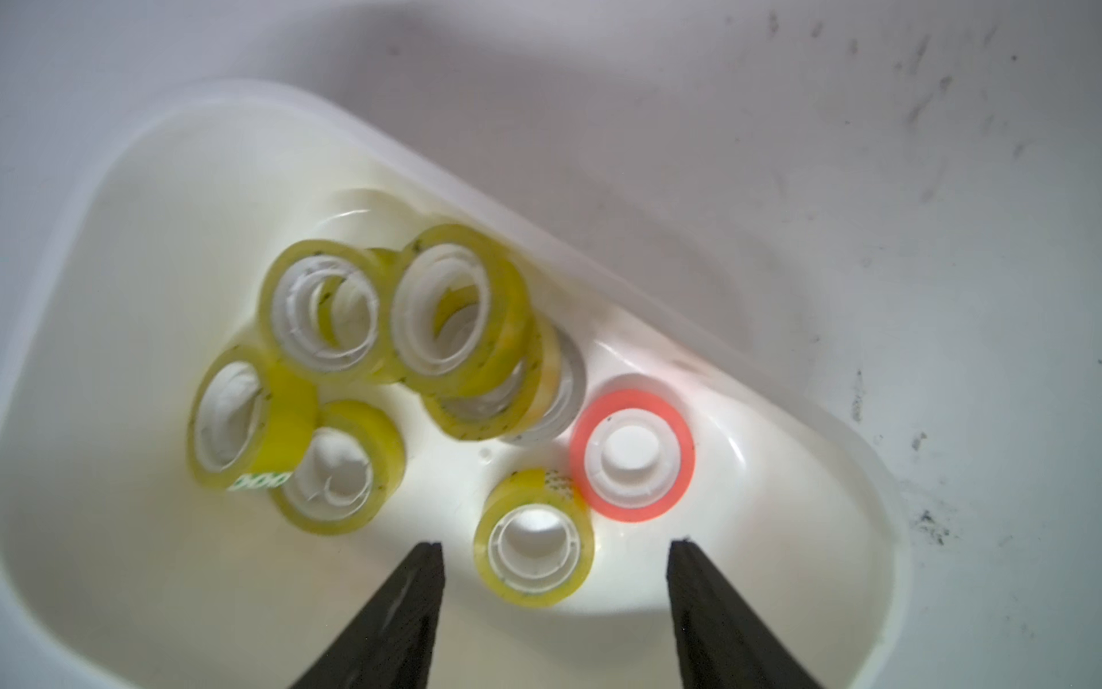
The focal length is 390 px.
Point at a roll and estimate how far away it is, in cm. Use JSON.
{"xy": [254, 407], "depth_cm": 15.1}
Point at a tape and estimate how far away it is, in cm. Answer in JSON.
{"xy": [534, 537], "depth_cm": 17.0}
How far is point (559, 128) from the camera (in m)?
0.159
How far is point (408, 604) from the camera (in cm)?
7.4
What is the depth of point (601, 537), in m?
0.175
